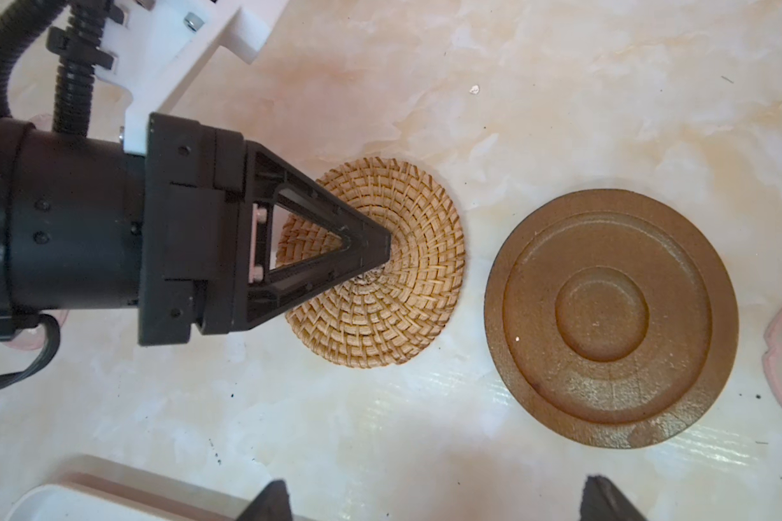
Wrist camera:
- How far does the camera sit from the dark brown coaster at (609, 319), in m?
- Roughly 0.198 metres from the viewpoint.
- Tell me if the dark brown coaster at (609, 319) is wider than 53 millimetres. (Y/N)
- Y.
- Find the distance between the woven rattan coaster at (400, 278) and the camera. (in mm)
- About 223 millimetres.
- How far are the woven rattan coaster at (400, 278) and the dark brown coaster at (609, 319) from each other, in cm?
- Best guess: 10.3 centimetres.
